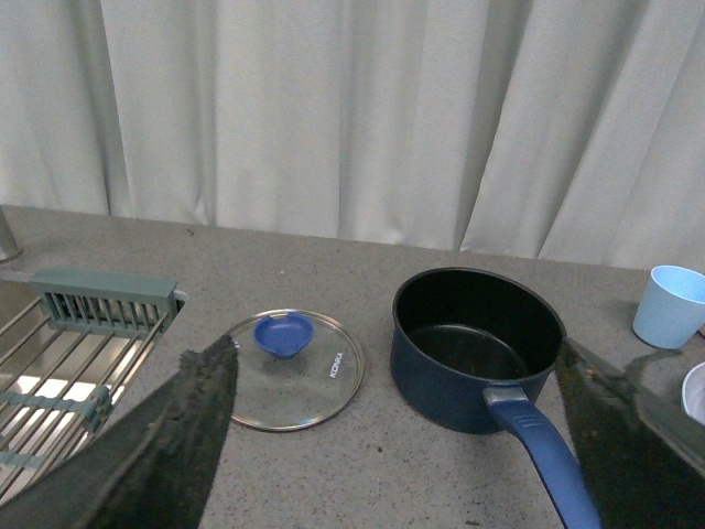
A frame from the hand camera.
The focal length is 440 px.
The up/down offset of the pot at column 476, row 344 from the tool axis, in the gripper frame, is 270 mm down.
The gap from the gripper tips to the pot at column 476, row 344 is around 450 mm.
